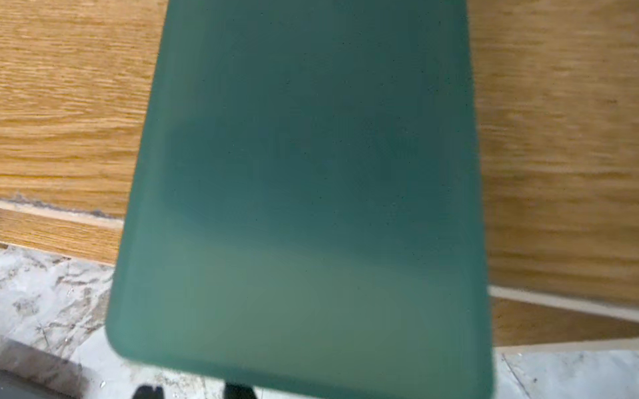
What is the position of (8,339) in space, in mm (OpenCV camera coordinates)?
(-205, 89, 266)

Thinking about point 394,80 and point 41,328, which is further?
point 41,328

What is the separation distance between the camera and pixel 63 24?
131 millimetres

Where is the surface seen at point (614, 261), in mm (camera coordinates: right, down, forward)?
(58, 11, 115)

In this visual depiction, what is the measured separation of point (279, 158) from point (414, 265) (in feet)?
0.098

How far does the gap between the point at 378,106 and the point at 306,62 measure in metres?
0.018

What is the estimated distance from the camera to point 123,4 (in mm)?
133

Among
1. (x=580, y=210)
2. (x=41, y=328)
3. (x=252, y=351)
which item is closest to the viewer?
(x=252, y=351)

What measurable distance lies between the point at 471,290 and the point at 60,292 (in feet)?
0.908

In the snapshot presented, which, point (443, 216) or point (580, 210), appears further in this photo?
point (580, 210)

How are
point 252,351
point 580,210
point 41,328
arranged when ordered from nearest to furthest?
point 252,351, point 580,210, point 41,328

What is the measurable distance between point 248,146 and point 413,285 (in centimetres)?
3.8

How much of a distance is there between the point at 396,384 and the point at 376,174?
33 mm

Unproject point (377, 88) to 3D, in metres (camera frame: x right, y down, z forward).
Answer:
(0.011, -0.021, 0.096)

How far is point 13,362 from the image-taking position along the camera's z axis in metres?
0.262

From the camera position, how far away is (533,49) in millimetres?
129

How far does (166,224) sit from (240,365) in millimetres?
28

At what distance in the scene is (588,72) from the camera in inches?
5.00

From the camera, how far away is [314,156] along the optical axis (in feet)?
0.299

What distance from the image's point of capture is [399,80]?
0.096m

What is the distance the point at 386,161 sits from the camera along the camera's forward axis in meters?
0.091

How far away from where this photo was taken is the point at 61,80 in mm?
125

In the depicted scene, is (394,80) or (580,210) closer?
(394,80)
